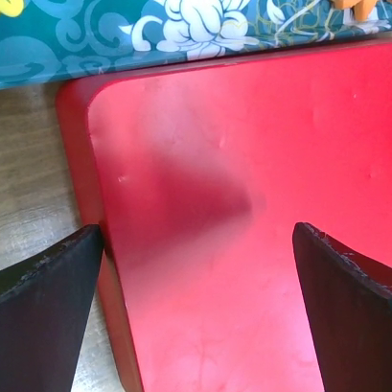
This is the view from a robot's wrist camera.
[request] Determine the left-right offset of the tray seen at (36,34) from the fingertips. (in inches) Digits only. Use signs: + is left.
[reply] 2.7
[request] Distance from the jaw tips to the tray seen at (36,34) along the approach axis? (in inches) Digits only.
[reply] 2.9
